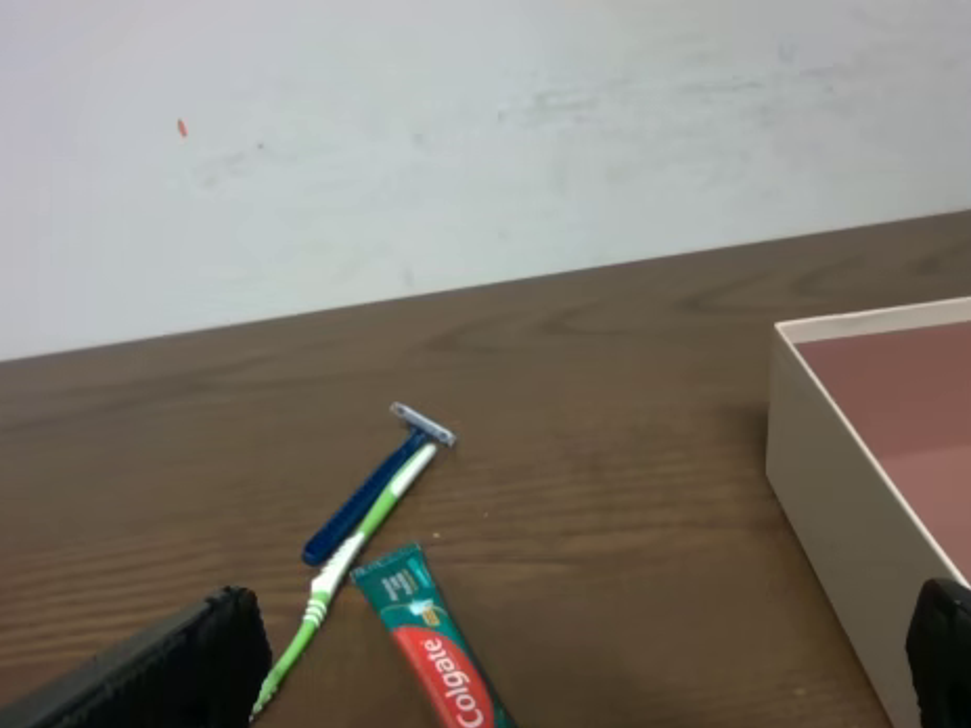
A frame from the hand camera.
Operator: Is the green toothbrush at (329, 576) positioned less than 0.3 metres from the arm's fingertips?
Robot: yes
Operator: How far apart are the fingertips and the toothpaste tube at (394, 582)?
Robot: 0.240 metres
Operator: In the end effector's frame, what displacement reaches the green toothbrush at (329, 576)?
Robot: 0.114 metres to the left, 0.154 metres down, 0.176 metres forward
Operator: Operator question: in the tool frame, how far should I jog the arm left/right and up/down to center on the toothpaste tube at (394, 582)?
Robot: 0.081 metres to the left, 0.150 metres down
